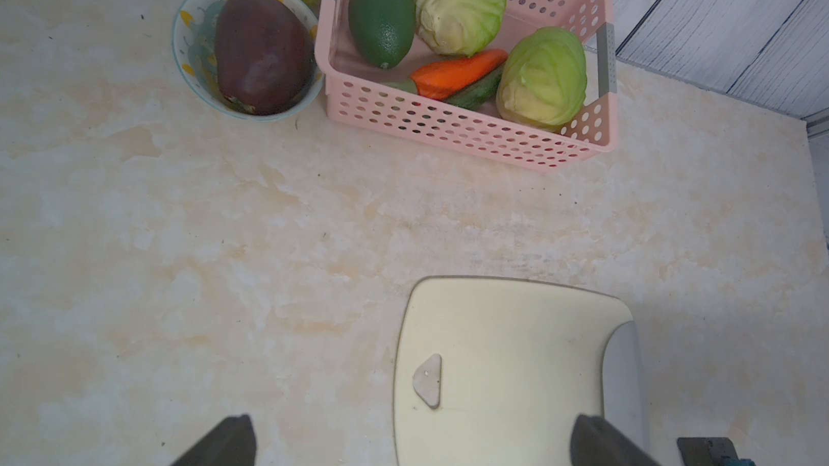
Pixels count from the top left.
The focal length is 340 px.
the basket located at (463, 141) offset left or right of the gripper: 6.7 centimeters to the right
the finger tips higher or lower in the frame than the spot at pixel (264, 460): higher
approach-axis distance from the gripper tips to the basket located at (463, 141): 28.4 centimeters
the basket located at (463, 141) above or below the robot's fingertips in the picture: above
